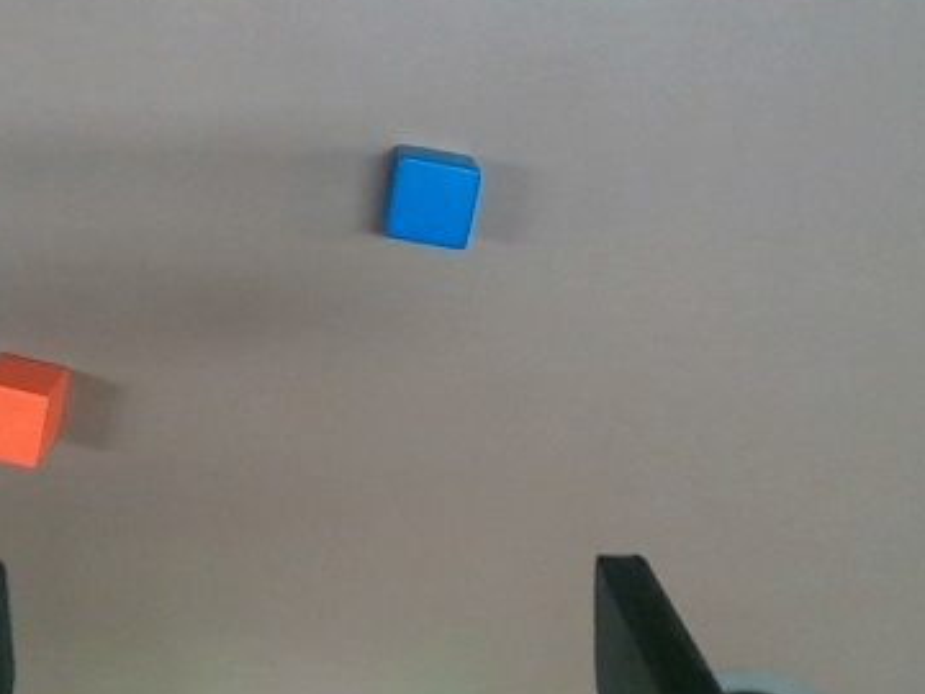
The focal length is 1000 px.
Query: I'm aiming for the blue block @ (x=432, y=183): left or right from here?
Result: From the hand's current position, the blue block @ (x=432, y=183) is to the right.
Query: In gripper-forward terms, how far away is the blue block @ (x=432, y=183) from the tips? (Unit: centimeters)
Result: Ignoring sideways offset, the blue block @ (x=432, y=183) is ahead of the fingertips along the approach axis by 42.7 cm.
